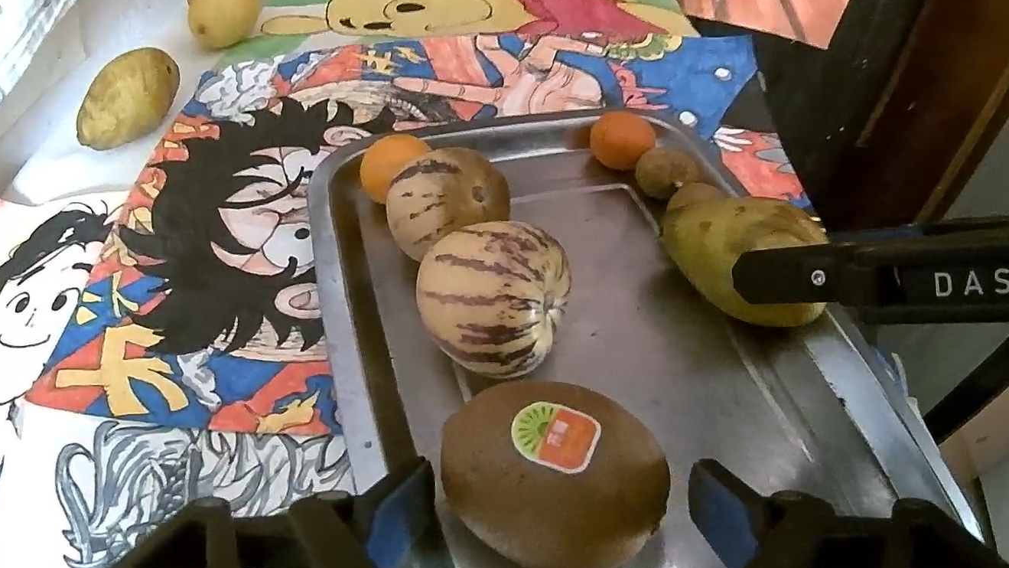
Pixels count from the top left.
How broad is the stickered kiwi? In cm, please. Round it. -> 6 cm
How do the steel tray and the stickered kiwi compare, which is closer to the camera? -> The stickered kiwi
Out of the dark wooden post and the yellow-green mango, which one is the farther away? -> The dark wooden post
